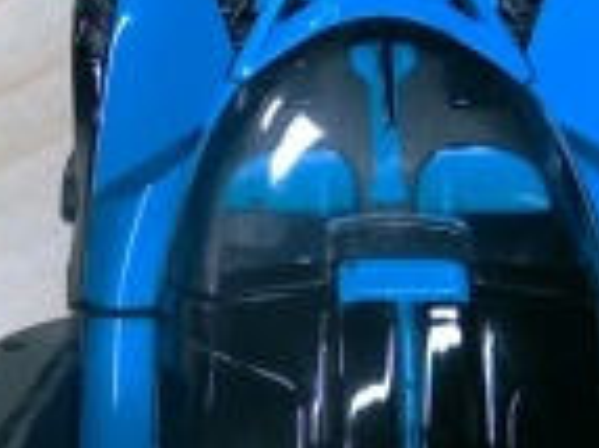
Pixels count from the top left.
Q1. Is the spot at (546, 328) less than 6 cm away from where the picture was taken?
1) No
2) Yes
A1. 1)

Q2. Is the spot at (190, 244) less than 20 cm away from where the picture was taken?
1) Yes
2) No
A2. 1)

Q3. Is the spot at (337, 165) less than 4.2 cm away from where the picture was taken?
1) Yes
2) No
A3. 2)

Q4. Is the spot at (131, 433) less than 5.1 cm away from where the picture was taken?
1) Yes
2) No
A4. 2)

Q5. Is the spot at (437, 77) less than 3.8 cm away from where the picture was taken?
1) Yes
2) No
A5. 2)

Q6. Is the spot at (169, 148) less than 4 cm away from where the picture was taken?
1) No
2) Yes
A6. 1)

